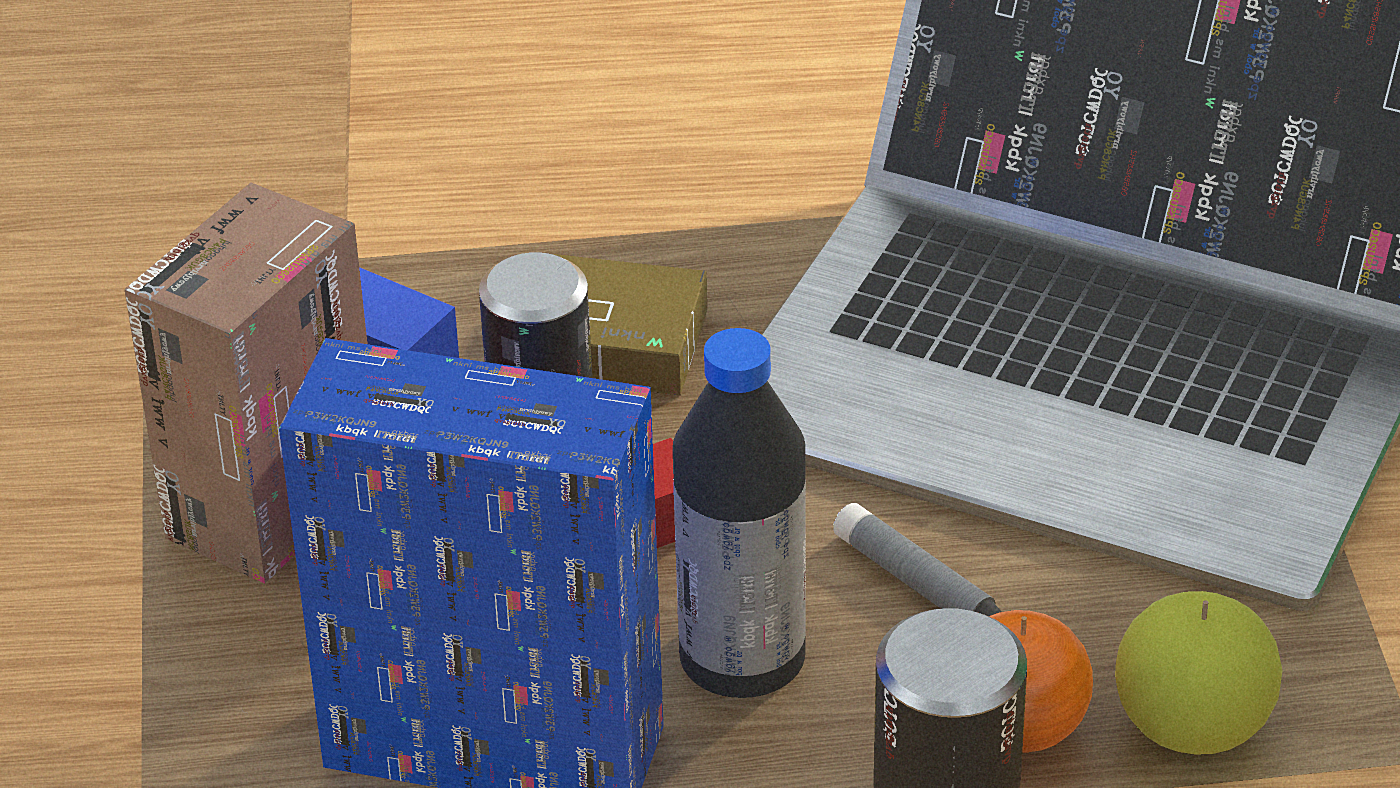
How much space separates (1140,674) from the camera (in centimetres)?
161.6

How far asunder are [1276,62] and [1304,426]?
20.7cm

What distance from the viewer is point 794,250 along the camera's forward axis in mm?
1942

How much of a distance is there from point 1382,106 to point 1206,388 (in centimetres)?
18.0

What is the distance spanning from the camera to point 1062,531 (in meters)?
1.75

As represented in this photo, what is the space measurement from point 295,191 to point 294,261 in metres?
1.35

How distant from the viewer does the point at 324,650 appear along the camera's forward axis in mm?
1599

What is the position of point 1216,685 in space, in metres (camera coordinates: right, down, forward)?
(0.236, 0.133, 1.602)

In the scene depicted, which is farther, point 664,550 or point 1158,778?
point 664,550

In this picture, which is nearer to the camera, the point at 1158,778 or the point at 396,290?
the point at 1158,778

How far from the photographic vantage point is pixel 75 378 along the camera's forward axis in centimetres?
283.6

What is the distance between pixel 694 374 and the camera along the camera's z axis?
186.4 cm

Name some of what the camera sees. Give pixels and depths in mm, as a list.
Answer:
- marker (910, 562): 1726 mm
- box (238, 366): 1658 mm

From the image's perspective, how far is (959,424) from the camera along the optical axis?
1811 mm

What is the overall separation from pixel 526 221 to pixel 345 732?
0.43 m

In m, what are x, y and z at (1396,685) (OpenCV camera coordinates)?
(0.333, 0.140, 1.680)

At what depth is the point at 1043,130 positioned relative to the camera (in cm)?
192.6

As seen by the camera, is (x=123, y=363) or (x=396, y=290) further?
(x=123, y=363)
